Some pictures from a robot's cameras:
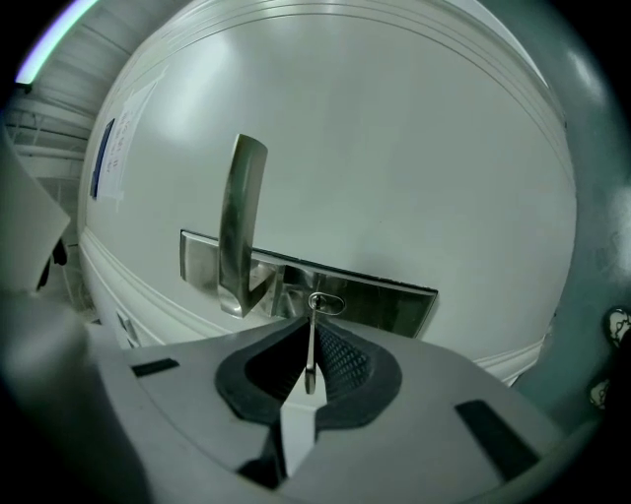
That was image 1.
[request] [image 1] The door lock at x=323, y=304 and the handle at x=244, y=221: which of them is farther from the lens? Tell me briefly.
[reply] the door lock
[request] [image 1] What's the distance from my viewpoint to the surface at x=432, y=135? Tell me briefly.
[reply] Depth: 5 in.
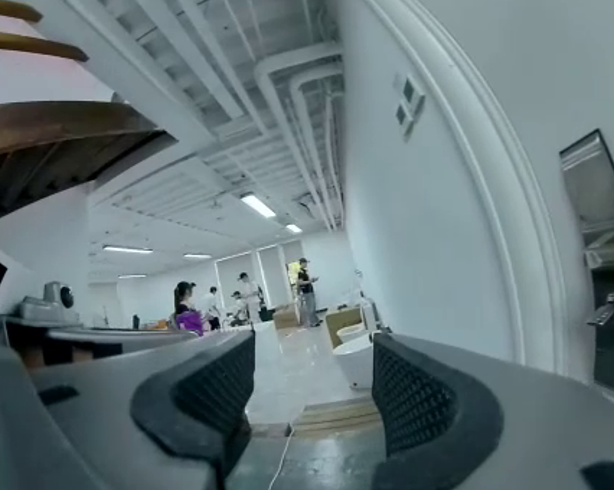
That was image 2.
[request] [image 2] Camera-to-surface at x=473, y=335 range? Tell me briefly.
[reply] Close to 20 in.
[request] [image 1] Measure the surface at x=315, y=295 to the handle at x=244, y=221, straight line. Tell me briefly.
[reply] Around 4 in.
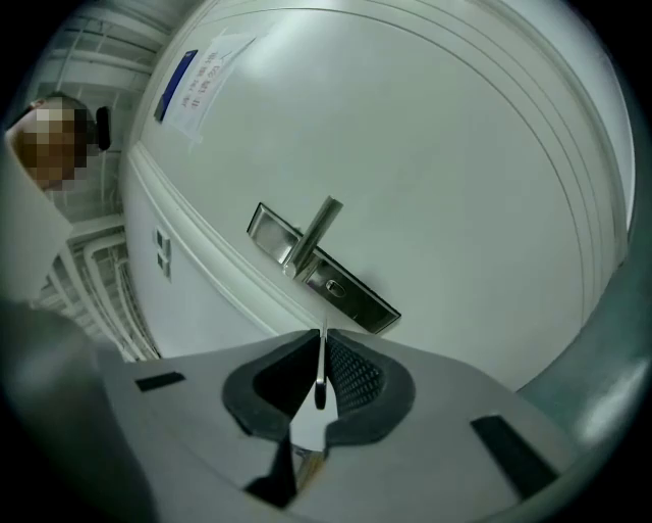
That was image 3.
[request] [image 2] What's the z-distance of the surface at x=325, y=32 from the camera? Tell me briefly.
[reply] About 37 in from the camera.
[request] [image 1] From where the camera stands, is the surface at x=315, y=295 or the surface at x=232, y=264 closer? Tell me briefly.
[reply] Should be the surface at x=232, y=264.
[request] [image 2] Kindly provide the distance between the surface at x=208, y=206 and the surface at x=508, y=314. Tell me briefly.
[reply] Estimated: 131 in.
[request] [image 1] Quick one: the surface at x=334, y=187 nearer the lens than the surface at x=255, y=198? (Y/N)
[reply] N
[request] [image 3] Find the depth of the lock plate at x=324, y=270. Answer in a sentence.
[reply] It's roughly 10 in from the lens.
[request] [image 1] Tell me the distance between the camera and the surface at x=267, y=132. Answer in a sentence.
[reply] Its depth is about 5 in.
